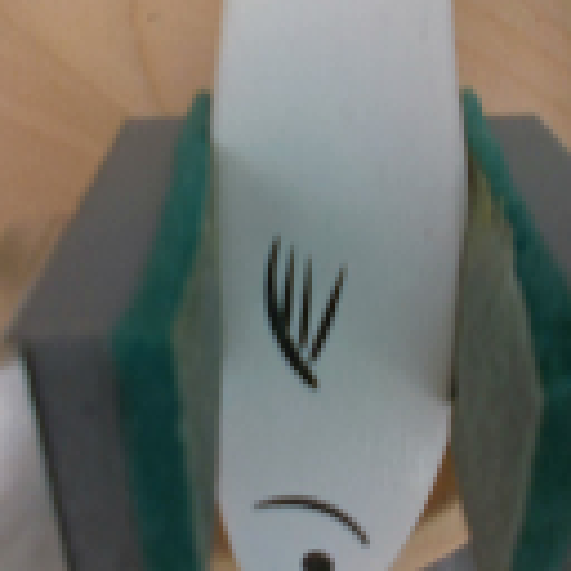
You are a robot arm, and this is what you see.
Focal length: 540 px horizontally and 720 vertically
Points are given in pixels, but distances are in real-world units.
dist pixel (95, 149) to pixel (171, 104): 1.6 cm
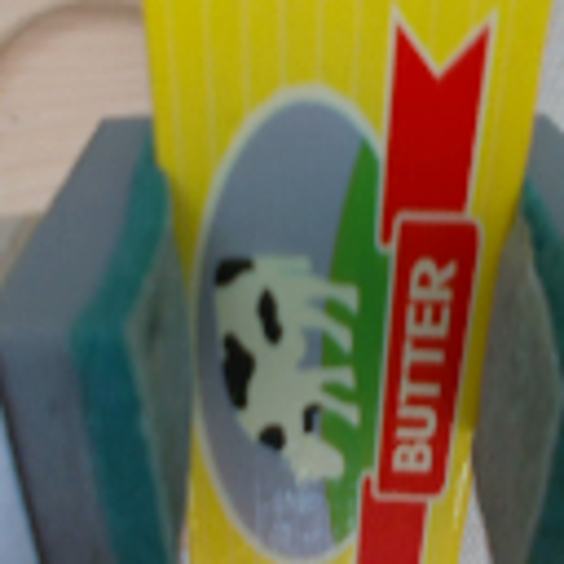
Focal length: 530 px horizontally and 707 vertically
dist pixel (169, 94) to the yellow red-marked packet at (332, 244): 2.6 cm
